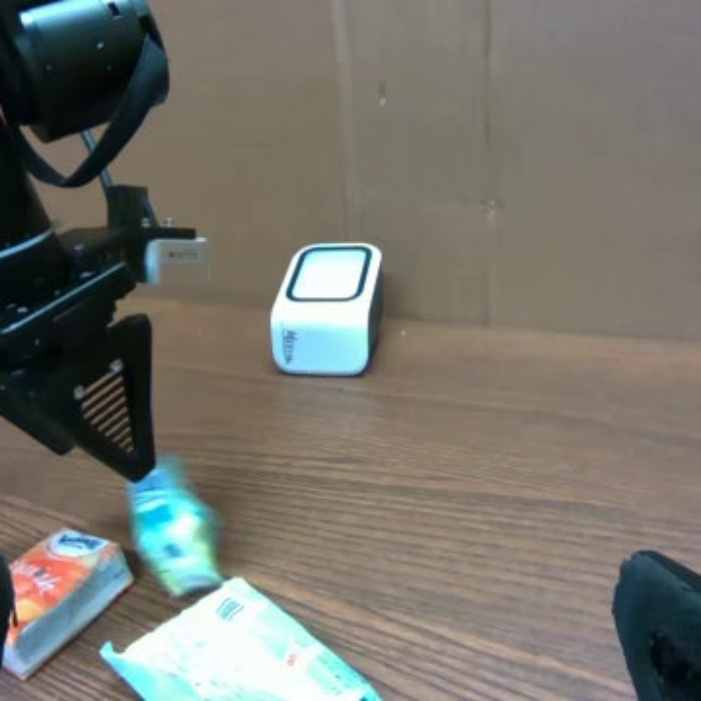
measured fingertip distance to the orange packet at x=71, y=575 (cm):
28
